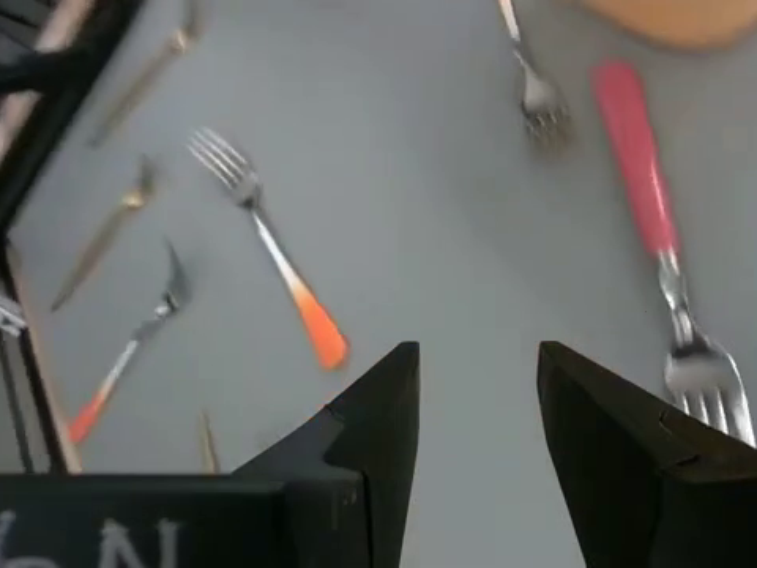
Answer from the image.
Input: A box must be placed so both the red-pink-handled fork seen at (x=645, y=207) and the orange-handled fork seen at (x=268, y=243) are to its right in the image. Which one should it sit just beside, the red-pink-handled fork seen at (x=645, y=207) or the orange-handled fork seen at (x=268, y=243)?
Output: the orange-handled fork
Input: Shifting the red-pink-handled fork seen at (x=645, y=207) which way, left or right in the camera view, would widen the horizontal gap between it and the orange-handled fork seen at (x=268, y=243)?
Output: right
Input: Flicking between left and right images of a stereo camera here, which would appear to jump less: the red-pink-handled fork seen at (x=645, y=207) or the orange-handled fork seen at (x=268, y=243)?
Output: the orange-handled fork
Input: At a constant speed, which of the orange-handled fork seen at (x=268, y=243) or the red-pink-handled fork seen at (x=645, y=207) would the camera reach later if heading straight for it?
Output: the orange-handled fork
